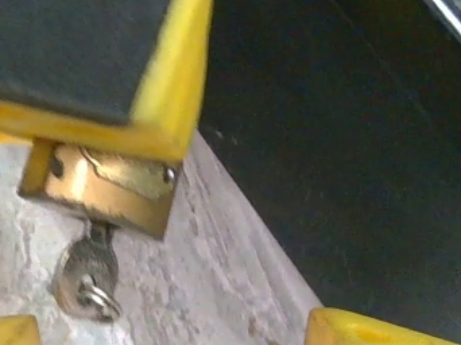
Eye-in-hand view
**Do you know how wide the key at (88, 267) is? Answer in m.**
0.012 meters.

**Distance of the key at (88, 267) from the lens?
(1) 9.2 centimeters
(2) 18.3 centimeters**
1

